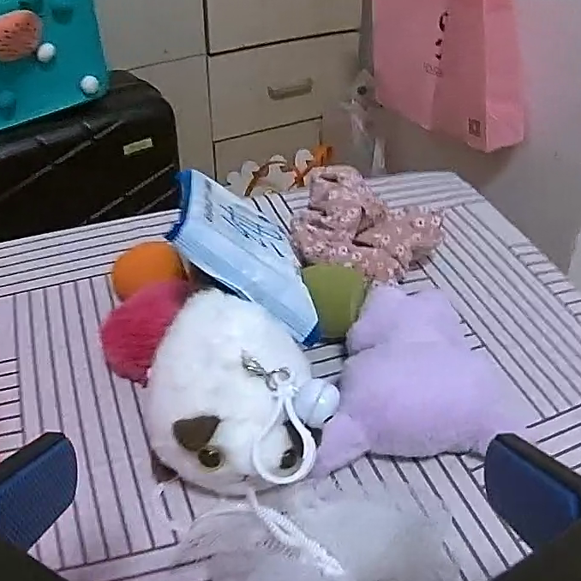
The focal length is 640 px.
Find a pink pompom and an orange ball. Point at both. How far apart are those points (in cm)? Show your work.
Pink pompom: pixel (135, 327), depth: about 31.1 cm
Orange ball: pixel (149, 261), depth: about 35.2 cm
Gap in the image plane: about 3.4 cm
Depth gap = 35.2 - 31.1 = 4.1 cm
Straight-line distance = sqrt(gap in the image plane^2 + depth gap^2) = sqrt(3.4^2 + 4.1^2) = 5.3 cm
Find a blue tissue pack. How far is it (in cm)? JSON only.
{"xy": [221, 234], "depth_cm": 28.9}
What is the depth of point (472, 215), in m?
0.45
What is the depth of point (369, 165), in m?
1.27
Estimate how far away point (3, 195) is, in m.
0.86
